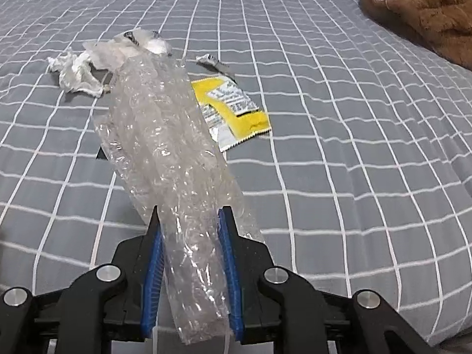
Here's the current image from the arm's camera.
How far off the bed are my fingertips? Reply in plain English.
The drop is 9.1 centimeters.

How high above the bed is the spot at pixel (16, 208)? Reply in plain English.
It's 0.0 centimeters up.

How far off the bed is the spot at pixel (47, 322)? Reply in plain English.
Its height is 13.3 centimeters.

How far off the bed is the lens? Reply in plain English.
It's 20.6 centimeters up.

